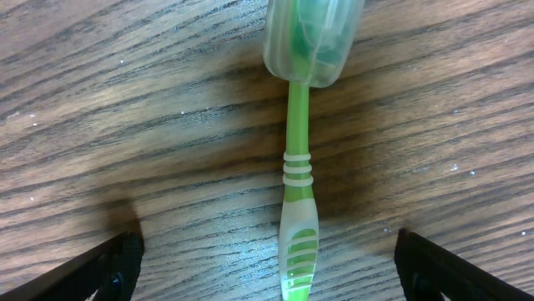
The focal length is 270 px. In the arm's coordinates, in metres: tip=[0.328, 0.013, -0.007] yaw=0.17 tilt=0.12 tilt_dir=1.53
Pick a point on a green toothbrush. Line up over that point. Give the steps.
Green toothbrush: pixel (321, 40)
Spot straight below the gripper: (263, 244)
Error right in the image ≈ 0.013 m
Error up in the image ≈ 0.067 m
Image right, in the arm's axes = (cos(yaw), sin(yaw)) = (cos(0.17), sin(0.17)) = (0.986, 0.169)
Image up, in the arm's axes = (-sin(yaw), cos(yaw)) = (-0.169, 0.986)
Move = error right · image right + error up · image up = 0.013 · (0.986, 0.169) + 0.067 · (-0.169, 0.986) = (0.001, 0.068) m
Goal = tip + move = (0.328, 0.013) + (0.001, 0.068) = (0.329, 0.081) m
Length of the move = √(0.001² + 0.068²) = 0.068 m
Lined up before the move (within 0.02 m)? 0.068 ≥ 0.02, so no
